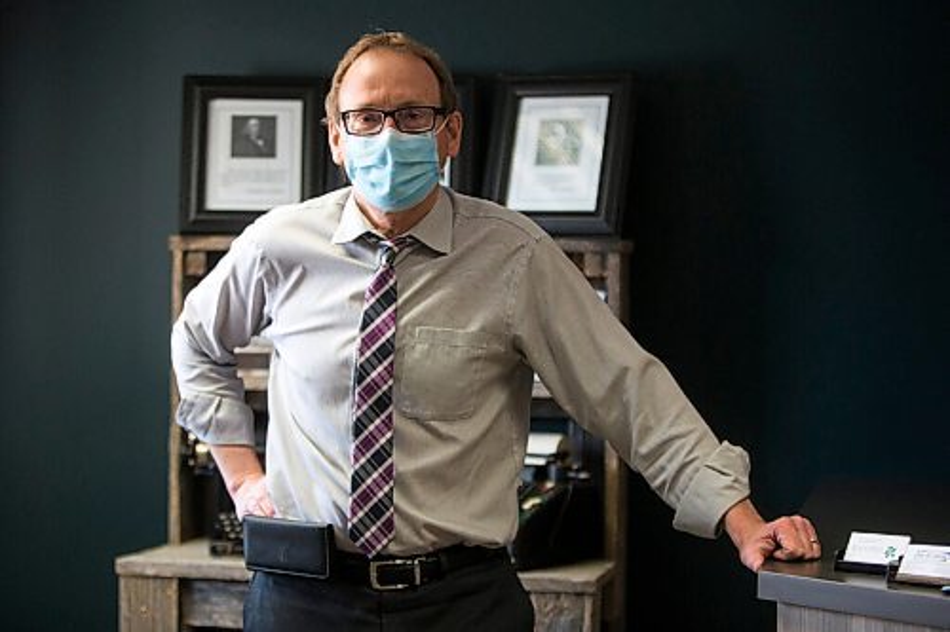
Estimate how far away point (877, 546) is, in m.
2.25
